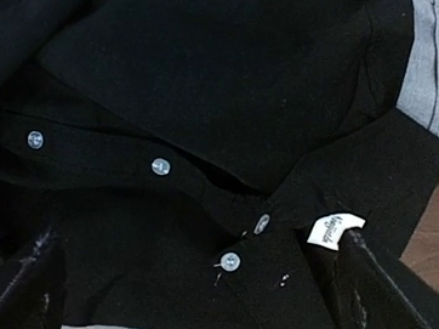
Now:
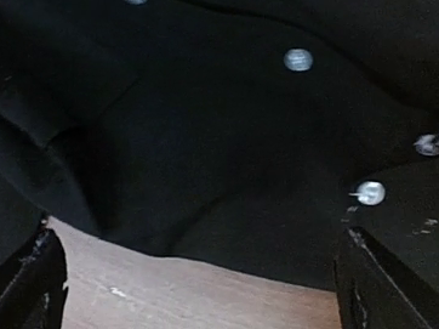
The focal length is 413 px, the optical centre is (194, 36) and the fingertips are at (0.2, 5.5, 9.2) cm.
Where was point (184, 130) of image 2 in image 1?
[79, 230]
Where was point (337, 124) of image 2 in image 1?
[193, 213]
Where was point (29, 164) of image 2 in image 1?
out of view
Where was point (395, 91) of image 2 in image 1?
[230, 182]
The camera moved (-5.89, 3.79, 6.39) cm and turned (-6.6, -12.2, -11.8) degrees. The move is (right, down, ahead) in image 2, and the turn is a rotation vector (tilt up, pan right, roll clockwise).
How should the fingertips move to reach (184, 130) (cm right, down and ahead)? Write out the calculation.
Match in image 1: (79, 230)
Lens distortion: too large to triangulate
Depth by eye ≈ 21.0 cm
Right of the camera = (x − centre x) × depth ÷ focal length = (184 − 194) × 21.0 ÷ 413 = -0.5 cm
Down from the camera = (y − centre y) × depth ÷ focal length = (130 − 36) × 21.0 ÷ 413 = 4.8 cm
Offset = (right, down, depth) − fingertips = (-0.5, 4.8, 21.0) − (0.2, 5.5, 9.2) = (-0.7, -0.7, 11.8) cm
Between the fingers? no
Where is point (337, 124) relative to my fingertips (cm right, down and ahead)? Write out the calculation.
Match in image 1: (193, 213)
Lens distortion: too large to triangulate
Depth by eye ≈ 19.3 cm
Right of the camera ≈ 7.1 cm
Down from the camera ≈ 4.4 cm
Offset = (right, down, depth) − fingertips = (7.1, 4.4, 19.3) − (0.2, 5.5, 9.2) = (6.9, -1.1, 10.1) cm
Between the fingers? no
